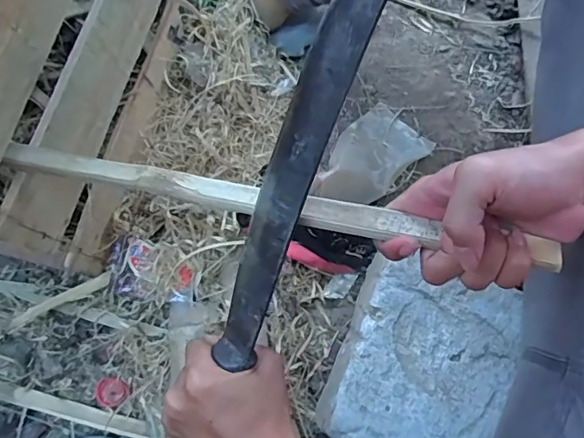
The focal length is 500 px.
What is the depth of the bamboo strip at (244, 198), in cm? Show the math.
Endpoints: (4, 155), (562, 256)
Actual size ≈ 38.8 cm
Size in the image = √((562 - 4)² + (256 - 155)²) = 567 px
Distance = focal length · actual size / size in the image = 500 · 38.8 / 567 = 34.2 cm
